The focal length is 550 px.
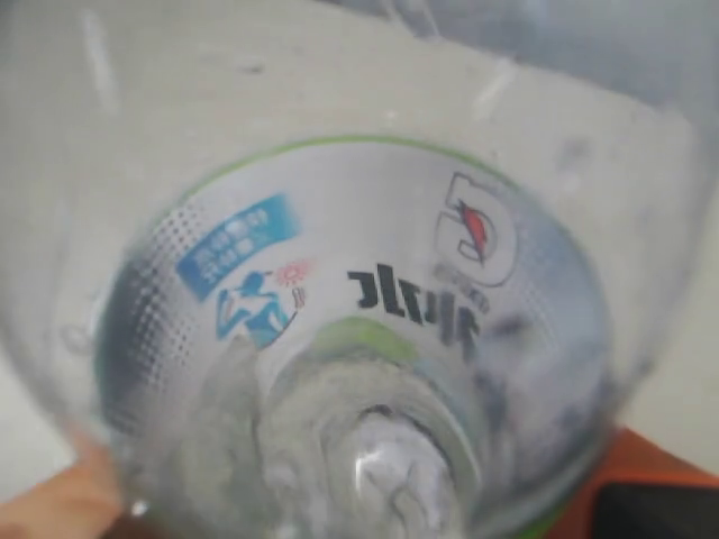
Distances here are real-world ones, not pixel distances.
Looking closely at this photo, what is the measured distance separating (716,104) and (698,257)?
136mm

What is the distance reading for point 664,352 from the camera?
0.398 m

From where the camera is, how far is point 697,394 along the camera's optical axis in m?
0.380

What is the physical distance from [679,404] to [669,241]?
127 mm

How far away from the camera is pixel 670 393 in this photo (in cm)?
38.1

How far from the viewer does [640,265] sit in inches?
16.61

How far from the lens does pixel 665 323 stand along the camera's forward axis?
0.406 meters

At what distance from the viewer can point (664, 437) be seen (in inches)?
14.40

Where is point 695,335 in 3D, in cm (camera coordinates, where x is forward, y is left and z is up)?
(40.4, -24.4, -6.3)

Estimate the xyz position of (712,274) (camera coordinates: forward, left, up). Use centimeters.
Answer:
(43.2, -27.4, -2.1)

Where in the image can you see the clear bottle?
[360,282]

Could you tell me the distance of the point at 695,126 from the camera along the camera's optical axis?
46.7 cm

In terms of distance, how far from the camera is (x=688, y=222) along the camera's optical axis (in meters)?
0.445
